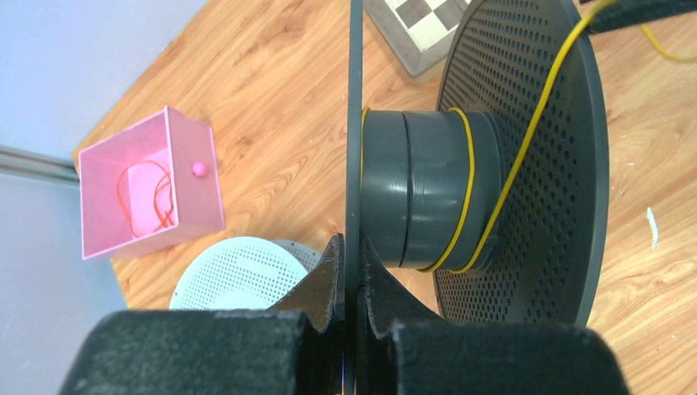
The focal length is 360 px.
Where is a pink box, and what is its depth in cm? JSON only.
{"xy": [170, 143], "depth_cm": 41.2}
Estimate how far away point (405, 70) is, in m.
0.37
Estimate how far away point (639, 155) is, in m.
0.30
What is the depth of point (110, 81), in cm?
55.2
